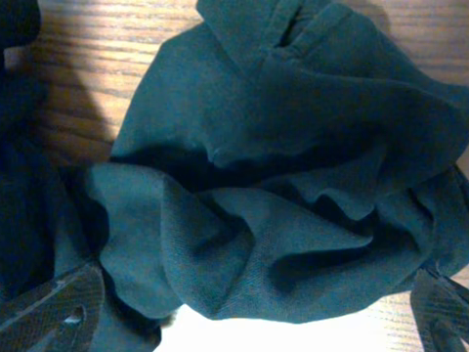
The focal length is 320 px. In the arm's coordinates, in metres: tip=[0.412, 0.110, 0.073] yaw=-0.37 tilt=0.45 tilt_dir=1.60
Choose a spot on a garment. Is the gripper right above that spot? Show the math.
Garment: at (277, 197)
Where the gripper would land: (273, 259)
Offset right in the picture ≈ 0.000 m
Offset up in the picture ≈ 0.025 m
Picture right, in the arm's axes = (cos(yaw), sin(yaw)) = (cos(-0.37), sin(-0.37)) = (0.932, -0.362)
Picture up, in the arm's axes = (-sin(yaw), cos(yaw)) = (0.362, 0.932)
Move = offset right × picture right + offset up × picture up = 0.000 × (0.932, -0.362) + 0.025 × (0.362, 0.932) = (0.009, 0.023) m
Target = tip + move = (0.412, 0.110) + (0.009, 0.023) = (0.421, 0.133) m
Length of the move = √(0.009² + 0.023²) = 0.025 m
Lined up (within 0.02 m)? 0.025 ≥ 0.02, so no
